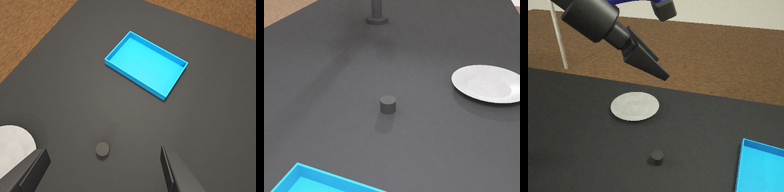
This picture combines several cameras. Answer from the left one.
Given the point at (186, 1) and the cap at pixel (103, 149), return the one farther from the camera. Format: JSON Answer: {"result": "point at (186, 1)"}
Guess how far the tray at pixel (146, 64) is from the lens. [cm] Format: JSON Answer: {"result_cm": 48.7}
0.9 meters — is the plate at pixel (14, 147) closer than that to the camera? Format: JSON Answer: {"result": true}
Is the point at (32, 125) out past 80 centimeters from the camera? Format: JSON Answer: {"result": false}
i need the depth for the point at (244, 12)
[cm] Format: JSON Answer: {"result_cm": 174.5}
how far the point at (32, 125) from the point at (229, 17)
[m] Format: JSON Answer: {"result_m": 2.214}
